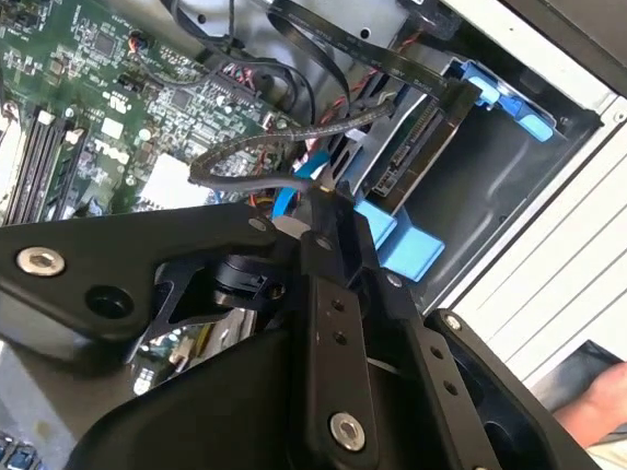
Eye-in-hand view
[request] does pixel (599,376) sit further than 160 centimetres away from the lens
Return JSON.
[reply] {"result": false}
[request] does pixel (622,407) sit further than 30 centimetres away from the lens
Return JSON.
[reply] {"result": true}
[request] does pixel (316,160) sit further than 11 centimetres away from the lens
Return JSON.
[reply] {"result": true}
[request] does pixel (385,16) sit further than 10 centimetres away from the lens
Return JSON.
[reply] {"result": true}
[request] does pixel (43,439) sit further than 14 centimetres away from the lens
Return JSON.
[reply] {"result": false}
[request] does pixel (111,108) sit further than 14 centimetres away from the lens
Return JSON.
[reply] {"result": true}
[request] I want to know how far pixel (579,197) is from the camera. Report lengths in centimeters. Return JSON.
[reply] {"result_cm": 37.6}
